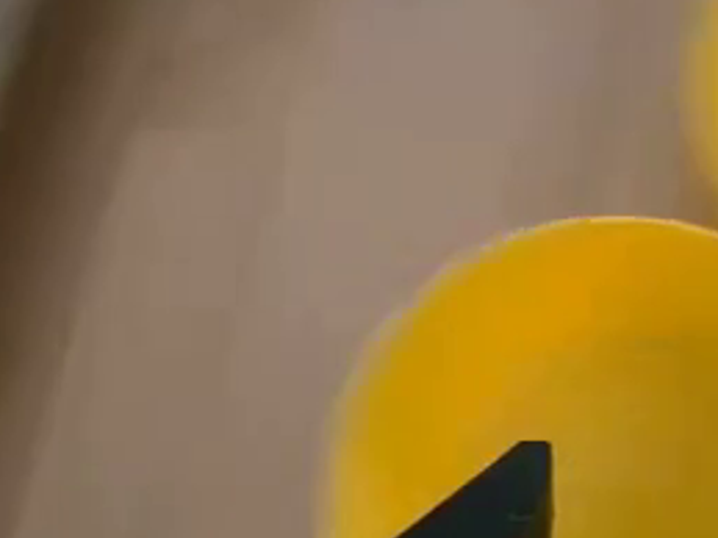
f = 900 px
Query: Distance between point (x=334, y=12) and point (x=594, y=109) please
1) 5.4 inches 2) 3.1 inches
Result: 2
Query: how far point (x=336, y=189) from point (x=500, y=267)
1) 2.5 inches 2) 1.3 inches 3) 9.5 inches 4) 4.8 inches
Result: 1
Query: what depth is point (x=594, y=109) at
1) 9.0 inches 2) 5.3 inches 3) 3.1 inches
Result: 1
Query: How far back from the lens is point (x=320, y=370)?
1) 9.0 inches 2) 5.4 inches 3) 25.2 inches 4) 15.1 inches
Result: 1
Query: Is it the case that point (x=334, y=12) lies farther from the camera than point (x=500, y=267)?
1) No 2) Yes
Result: 2
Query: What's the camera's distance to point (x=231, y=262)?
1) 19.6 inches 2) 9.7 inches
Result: 2
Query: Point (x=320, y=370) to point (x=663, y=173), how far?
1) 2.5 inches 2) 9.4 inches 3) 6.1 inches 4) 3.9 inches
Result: 4
